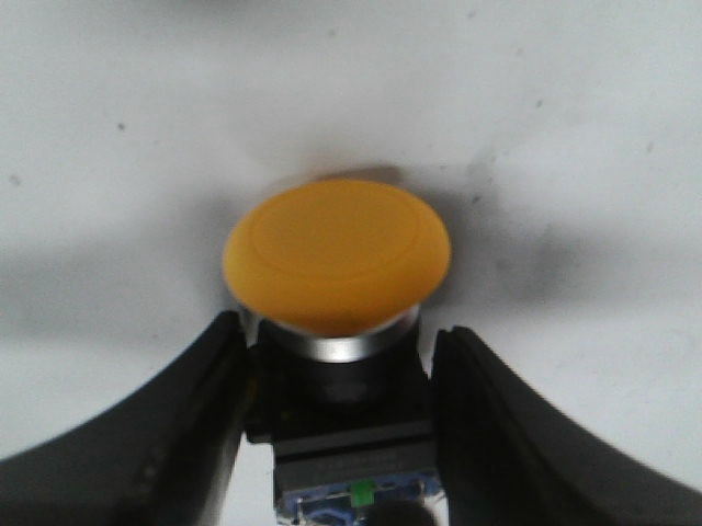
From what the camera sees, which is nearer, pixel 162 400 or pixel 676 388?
pixel 162 400

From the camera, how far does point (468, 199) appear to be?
0.114 meters

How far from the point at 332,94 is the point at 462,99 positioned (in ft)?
0.082

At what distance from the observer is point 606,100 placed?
108mm

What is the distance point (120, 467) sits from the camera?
0.213 feet

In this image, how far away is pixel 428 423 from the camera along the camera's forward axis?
0.356 feet

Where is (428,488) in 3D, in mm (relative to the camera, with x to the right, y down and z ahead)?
(16, 53, 114)

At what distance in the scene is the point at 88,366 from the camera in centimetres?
12.1

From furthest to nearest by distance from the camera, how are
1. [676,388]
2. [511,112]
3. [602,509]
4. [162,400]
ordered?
[676,388] → [511,112] → [162,400] → [602,509]

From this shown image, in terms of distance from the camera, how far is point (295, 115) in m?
0.100

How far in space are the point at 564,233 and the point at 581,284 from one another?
0.016 metres

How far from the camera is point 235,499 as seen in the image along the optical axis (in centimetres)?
15.5

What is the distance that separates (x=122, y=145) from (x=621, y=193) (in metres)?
0.103

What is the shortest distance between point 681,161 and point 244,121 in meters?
0.093

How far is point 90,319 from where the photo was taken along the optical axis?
0.115 m

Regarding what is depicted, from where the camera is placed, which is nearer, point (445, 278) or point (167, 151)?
point (167, 151)

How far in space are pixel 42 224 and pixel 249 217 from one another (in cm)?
4.0

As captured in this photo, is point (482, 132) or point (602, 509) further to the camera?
point (482, 132)

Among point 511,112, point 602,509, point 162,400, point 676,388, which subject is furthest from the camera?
point 676,388

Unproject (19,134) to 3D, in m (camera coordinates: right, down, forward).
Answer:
(-0.058, -0.018, 0.094)

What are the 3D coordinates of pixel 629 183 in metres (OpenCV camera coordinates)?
(0.061, -0.012, 0.119)

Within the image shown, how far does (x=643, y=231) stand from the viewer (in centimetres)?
12.6

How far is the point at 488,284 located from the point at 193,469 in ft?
0.250
